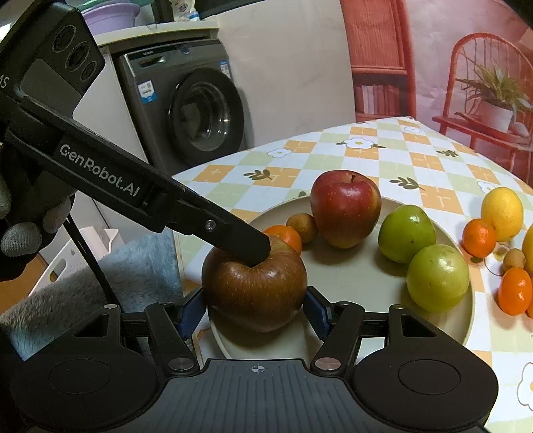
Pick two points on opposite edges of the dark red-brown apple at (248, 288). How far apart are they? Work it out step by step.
True size ~ 5.5 cm
Edge pixels: (205, 297), (307, 276)
Apparent size = sqrt((307 - 205)**2 + (297 - 276)**2) = 104 px
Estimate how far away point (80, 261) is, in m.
0.646
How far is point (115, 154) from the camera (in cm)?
7.4
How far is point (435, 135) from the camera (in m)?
0.386
